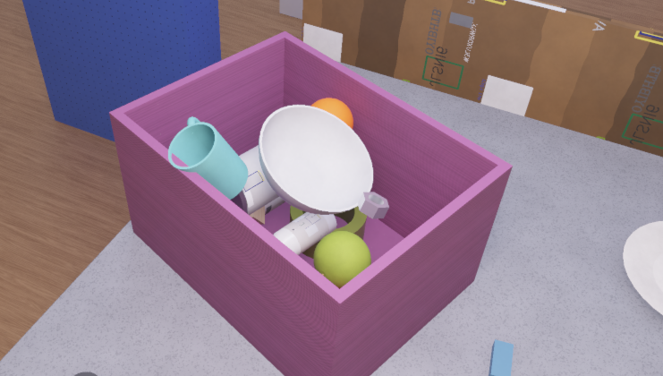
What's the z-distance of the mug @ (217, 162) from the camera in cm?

Roughly 78.1cm.

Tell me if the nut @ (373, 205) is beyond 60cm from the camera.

Yes.

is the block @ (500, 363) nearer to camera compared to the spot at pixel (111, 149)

Yes.

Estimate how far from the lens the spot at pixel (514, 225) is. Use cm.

Roughly 105.8cm.

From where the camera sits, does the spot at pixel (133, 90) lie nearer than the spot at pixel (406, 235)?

No.

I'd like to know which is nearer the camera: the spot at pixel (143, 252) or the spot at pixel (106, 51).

The spot at pixel (143, 252).

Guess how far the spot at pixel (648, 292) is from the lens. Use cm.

Roughly 96.1cm.

